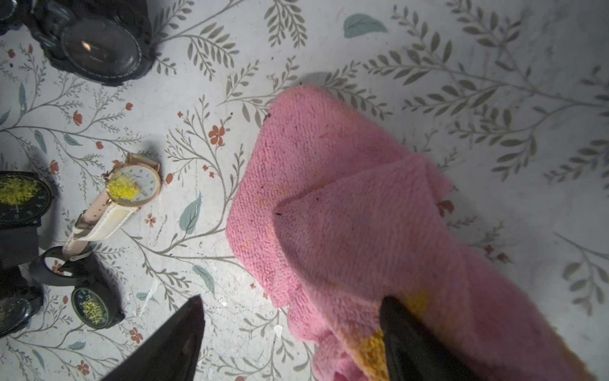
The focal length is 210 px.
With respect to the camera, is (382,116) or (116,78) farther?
(116,78)

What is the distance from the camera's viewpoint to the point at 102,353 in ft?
0.67

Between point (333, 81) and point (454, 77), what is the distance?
60 millimetres

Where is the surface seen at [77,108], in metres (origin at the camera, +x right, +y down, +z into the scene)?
(-0.184, -0.062, 0.181)

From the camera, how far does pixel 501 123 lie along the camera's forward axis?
4.09 inches

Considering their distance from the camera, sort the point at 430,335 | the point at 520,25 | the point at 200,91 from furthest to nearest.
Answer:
the point at 200,91 > the point at 520,25 > the point at 430,335

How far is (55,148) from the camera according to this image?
19.3cm

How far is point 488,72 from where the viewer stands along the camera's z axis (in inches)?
4.07

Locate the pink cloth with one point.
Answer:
(346, 215)

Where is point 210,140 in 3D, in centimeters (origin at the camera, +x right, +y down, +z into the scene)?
(-5.9, -3.0, 14.9)

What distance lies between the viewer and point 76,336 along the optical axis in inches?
8.31

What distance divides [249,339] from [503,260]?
0.16m

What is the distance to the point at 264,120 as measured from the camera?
0.407ft

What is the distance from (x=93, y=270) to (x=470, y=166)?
290 mm

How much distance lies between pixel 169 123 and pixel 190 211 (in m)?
0.06

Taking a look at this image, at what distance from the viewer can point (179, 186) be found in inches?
6.29

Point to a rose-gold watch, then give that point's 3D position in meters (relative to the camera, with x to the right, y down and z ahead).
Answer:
[133,185], at (-0.114, -0.001, 0.150)

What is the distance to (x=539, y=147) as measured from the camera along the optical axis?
0.331 ft

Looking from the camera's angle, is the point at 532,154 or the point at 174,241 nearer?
the point at 532,154
